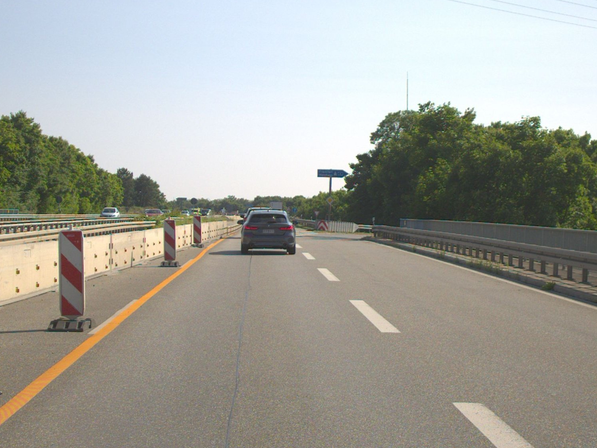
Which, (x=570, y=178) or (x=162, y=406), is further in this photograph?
(x=570, y=178)

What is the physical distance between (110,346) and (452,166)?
60.1 m

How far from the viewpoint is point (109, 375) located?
11946 millimetres

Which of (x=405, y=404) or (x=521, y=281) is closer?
(x=405, y=404)

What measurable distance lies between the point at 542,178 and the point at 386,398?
52749 mm

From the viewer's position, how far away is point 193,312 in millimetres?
19311

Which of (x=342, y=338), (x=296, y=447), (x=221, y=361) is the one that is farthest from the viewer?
(x=342, y=338)

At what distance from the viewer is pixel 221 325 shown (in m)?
17.2

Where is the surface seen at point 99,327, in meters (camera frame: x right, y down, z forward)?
(-2.38, 1.22, 16.21)

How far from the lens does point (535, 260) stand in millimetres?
33954

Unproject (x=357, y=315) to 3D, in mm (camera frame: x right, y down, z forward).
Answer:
(840, 1298, 19541)

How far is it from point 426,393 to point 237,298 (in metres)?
11.3

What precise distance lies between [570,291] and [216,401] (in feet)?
53.0

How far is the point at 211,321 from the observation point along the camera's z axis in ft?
58.7

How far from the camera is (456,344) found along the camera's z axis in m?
15.5

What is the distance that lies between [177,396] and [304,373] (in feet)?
6.25

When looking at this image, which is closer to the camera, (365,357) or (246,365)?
(246,365)

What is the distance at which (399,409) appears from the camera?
10376mm

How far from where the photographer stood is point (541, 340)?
16144mm

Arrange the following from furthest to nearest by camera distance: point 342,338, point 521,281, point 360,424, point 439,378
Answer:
point 521,281
point 342,338
point 439,378
point 360,424

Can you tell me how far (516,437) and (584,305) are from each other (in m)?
13.6

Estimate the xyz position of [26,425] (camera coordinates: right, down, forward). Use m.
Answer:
(-1.85, 1.36, 9.21)

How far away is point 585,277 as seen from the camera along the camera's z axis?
1145 inches
